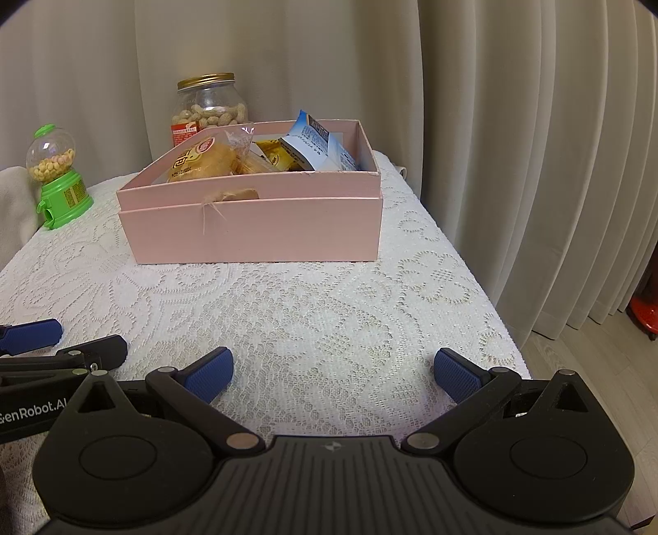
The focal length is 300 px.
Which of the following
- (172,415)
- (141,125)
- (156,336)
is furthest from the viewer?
(141,125)

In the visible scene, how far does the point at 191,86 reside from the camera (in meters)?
0.34

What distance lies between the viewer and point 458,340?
16.2 centimetres

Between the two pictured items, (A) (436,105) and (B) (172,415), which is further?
(A) (436,105)

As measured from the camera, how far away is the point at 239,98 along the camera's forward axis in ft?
1.24

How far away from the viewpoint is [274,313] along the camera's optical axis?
0.18 m

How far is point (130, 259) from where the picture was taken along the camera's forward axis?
227mm

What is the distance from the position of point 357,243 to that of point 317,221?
32mm

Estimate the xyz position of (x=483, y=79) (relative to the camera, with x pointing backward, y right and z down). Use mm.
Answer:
(-367, 233, -307)

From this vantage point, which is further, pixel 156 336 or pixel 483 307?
pixel 483 307

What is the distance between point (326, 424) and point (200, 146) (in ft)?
0.73

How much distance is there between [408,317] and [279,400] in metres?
0.09

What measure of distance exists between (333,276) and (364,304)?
3.5cm

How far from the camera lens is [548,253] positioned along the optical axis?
0.59 meters

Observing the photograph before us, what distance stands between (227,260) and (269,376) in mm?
108

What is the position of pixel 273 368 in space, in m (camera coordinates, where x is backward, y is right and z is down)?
(-0.149, -0.031, 0.047)

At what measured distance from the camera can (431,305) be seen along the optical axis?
0.18 meters

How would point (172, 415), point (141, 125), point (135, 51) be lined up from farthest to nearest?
point (141, 125)
point (135, 51)
point (172, 415)

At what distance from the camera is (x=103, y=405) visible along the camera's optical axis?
6.4 cm

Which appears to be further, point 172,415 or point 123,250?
point 123,250

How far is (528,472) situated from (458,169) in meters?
0.48

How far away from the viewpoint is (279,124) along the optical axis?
33.5cm

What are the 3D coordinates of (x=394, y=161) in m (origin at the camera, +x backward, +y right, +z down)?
(-0.479, 0.100, -0.189)
